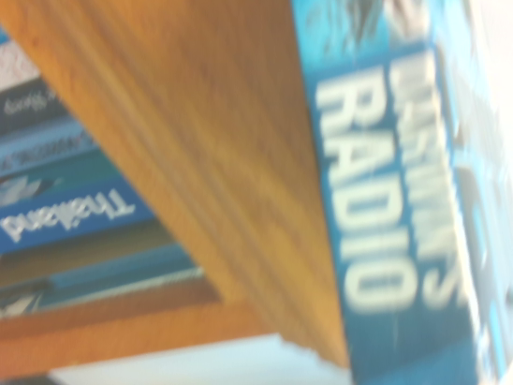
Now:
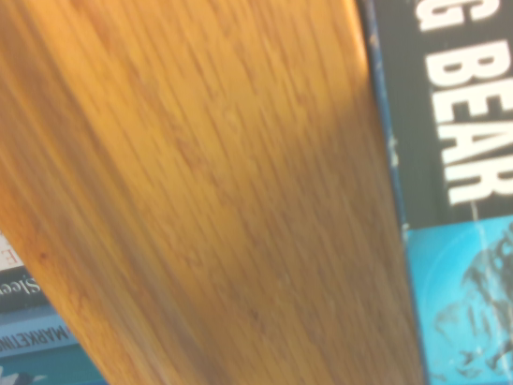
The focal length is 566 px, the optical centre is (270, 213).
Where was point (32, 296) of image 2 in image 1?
[40, 112]
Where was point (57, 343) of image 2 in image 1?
[70, 152]
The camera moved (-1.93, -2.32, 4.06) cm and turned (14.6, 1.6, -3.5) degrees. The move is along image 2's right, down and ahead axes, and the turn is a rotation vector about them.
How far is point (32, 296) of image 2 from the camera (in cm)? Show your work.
Same point in image 1: (40, 112)
Lens distortion: small
With the camera's turn undone = (40, 112) rotated by (-14.6, -1.6, 3.5) degrees = (27, 243)
Shift in y = 243 - 296 = -53 px
Pixels from centre = 243 - 213 = 30 px
Depth = (focal length * move down - pixels from centre * move ahead) / shift = (566 * (-2.32) - 30 * 4.06) / (-53) = (-1313.12 - 121.8) / (-53) = -1434.92 / (-53) = 27.1 cm
